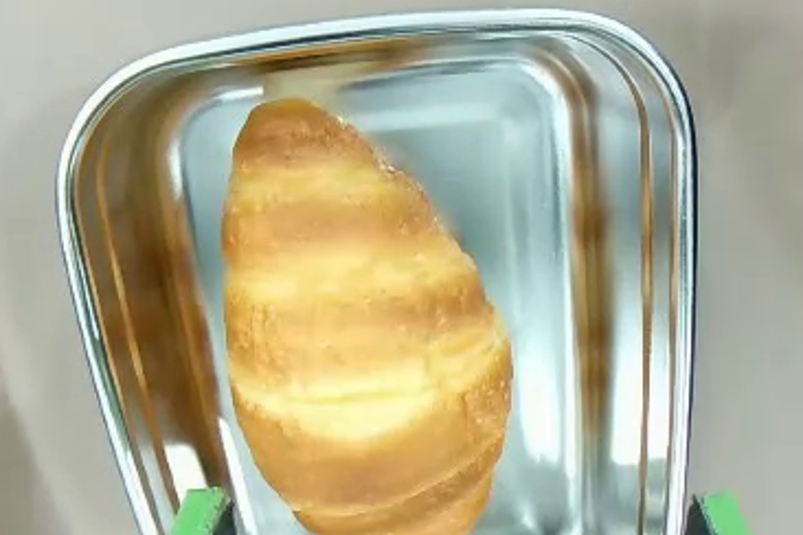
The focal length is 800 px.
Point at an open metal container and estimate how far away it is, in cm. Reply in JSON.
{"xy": [679, 294], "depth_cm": 16.6}
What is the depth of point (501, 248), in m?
0.213
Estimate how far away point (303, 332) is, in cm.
16.6
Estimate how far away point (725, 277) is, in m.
0.230
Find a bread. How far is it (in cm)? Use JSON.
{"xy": [360, 347], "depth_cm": 16.7}
